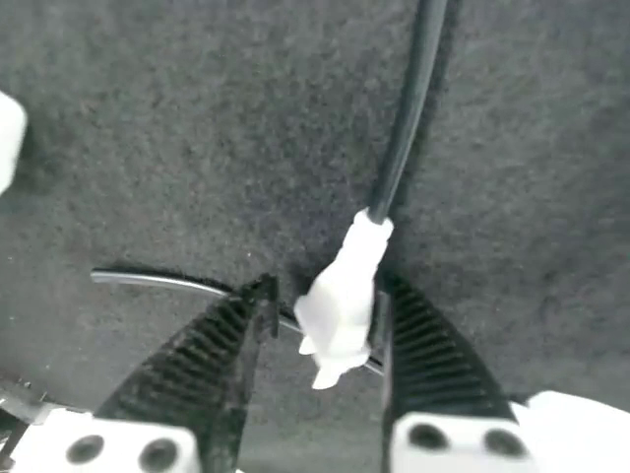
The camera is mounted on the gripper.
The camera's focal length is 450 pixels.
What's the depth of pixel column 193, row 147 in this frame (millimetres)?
107 mm.

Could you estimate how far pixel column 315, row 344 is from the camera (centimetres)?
12.1 cm.

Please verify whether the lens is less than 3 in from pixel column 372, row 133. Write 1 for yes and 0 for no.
0

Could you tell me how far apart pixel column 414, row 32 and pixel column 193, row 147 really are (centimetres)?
5.6 cm.

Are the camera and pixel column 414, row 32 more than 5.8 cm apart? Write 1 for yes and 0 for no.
1

